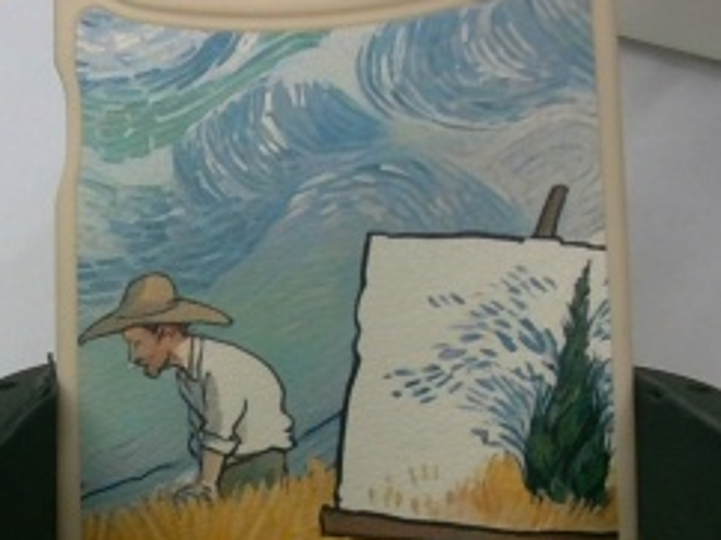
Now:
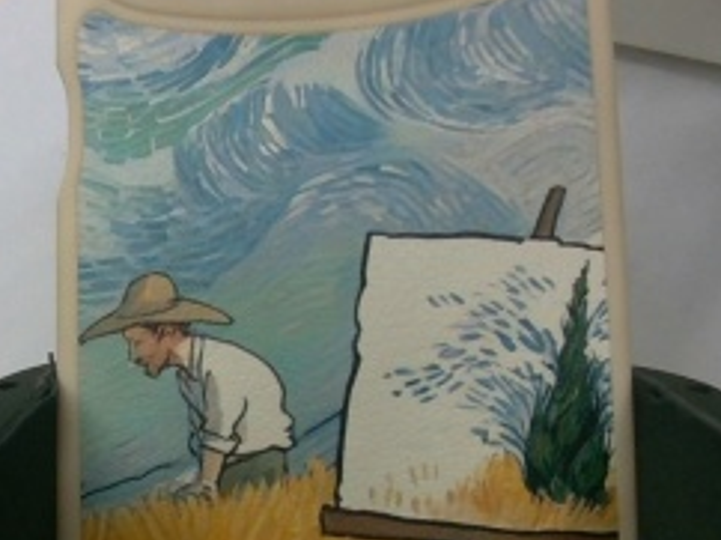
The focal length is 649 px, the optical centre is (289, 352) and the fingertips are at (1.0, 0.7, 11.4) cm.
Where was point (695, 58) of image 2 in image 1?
out of view
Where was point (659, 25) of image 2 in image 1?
[706, 29]
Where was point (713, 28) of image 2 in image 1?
out of view
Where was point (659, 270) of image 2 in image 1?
[679, 274]
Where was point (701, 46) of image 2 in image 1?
out of view
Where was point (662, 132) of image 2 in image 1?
[705, 138]
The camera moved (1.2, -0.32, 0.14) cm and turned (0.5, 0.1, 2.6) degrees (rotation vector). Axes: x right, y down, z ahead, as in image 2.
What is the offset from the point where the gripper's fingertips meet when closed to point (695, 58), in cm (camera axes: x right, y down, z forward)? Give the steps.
Same point in image 1: out of view, so can't triangulate
Depth by eye: about 24.1 cm
Right of the camera: about 15.3 cm
Down from the camera: about -11.1 cm
From the fingertips = (right, down, depth) - fingertips = (15.3, -11.1, 24.1) - (1.0, 0.7, 11.4) = (14.3, -11.8, 12.7) cm
Between the fingers? no
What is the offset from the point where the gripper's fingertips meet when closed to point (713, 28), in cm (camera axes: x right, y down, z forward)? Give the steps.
Same point in image 1: out of view, so can't triangulate
Depth by eye: about 22.8 cm
Right of the camera: about 15.1 cm
Down from the camera: about -11.5 cm
From the fingertips = (right, down, depth) - fingertips = (15.1, -11.5, 22.8) - (1.0, 0.7, 11.4) = (14.1, -12.2, 11.4) cm
Between the fingers? no
